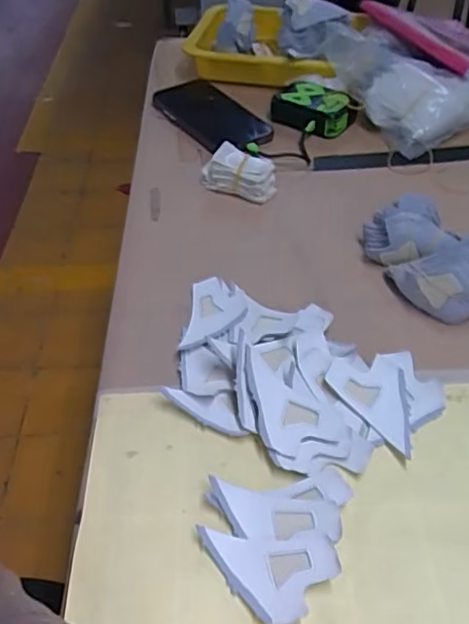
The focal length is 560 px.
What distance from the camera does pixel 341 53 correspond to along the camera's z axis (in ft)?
2.195

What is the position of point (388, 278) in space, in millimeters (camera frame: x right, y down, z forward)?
(132, -28, 486)

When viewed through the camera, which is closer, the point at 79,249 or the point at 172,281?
the point at 172,281

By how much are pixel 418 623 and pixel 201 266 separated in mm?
372

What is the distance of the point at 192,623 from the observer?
0.981 feet

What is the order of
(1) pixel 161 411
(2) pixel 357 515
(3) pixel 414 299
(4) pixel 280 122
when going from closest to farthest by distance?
(2) pixel 357 515
(1) pixel 161 411
(3) pixel 414 299
(4) pixel 280 122

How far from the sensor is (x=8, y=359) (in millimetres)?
1369

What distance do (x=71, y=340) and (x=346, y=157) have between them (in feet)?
3.185

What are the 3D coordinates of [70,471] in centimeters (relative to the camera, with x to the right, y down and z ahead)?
(-34.2, 33.3, 115.4)

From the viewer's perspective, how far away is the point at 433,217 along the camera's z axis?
0.479m

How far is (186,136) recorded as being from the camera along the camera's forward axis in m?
0.647

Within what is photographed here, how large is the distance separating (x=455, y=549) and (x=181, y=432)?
183 millimetres

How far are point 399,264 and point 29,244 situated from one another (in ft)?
4.611

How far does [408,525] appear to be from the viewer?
33.7cm

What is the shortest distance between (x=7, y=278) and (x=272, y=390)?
4.278 ft

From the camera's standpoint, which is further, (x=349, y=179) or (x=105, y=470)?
(x=349, y=179)

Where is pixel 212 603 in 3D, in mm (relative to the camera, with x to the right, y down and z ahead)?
(-12, 161, 305)

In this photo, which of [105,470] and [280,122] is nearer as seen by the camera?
[105,470]

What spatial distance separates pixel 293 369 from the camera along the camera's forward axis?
39.8cm

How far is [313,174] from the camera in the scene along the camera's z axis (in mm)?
599

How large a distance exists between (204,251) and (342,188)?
15.5 centimetres

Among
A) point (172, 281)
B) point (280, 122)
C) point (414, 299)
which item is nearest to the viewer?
point (414, 299)

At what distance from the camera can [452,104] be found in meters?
0.606
